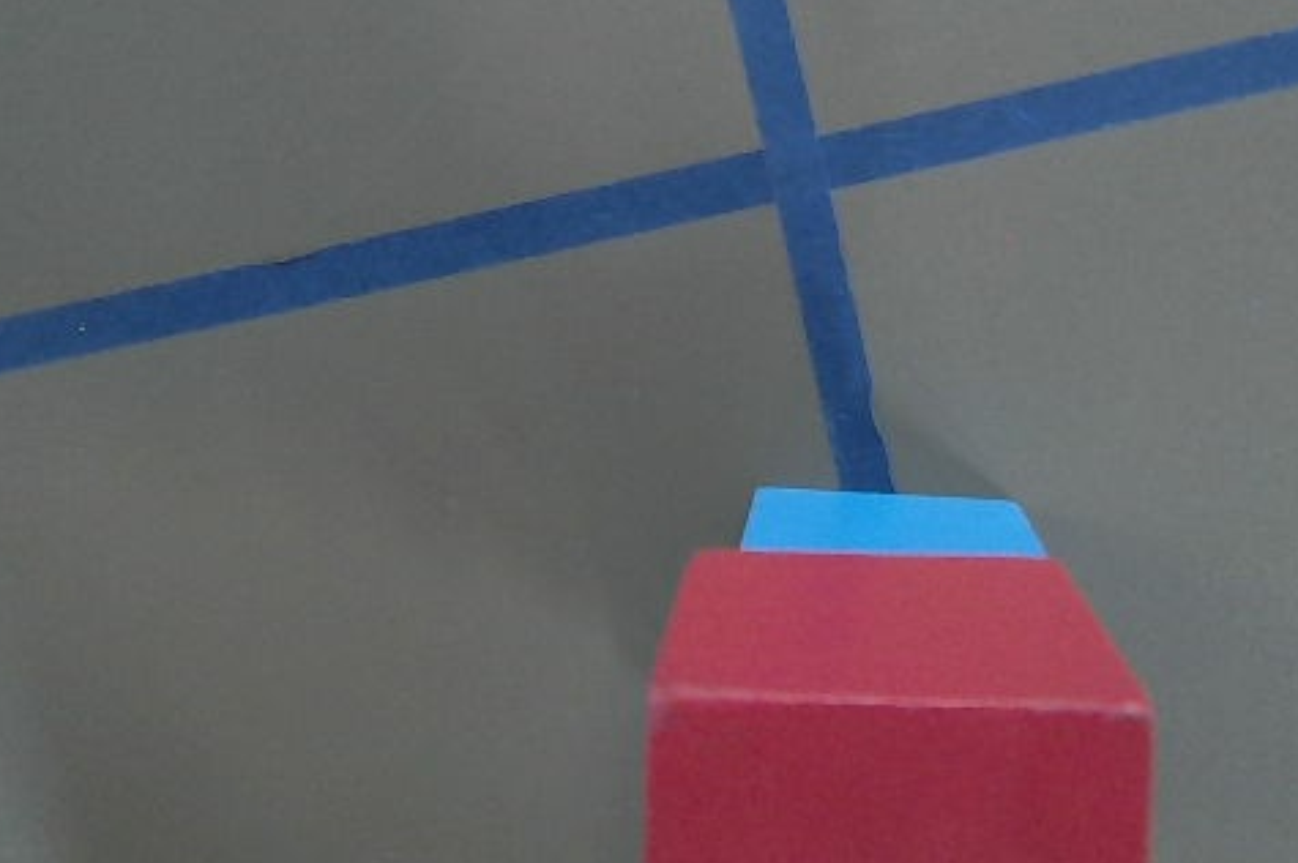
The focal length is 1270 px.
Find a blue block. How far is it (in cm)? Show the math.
Location: (894, 528)
Endpoints: (751, 518), (1034, 531)
Span in pixels = √((1034 - 751)² + (531 - 518)²) = 283 px
Actual span ≈ 4.8 cm
Distance = focal length × actual span / span in pixels = 1270 × 4.8 / 283 = 21.5 cm
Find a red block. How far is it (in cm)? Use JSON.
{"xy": [894, 746], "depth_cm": 12.6}
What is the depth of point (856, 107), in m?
0.23
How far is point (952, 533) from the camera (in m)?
0.21
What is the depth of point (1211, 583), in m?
0.23
